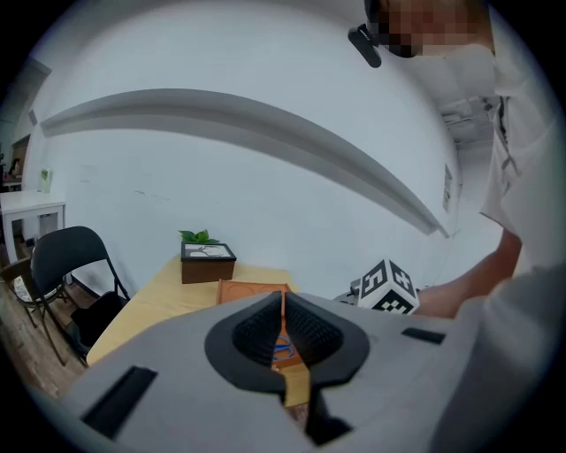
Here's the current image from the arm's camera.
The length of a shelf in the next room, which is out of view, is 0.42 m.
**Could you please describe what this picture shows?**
A fisheye view from a gripper shows a white-walled room with a yellowish table holding a dark brown box, a black chair to the left, and a person on the right beside a cube with black-and-white markers.

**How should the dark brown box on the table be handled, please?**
Please hold it steadily by its sides and keep it level, taking care with the green leaves by it.

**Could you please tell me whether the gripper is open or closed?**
The gripper's jaws look open, with a narrow gap between them.

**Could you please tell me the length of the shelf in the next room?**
The shelf in the next room is 0.42 m long.

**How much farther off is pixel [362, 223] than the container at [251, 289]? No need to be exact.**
45 cm

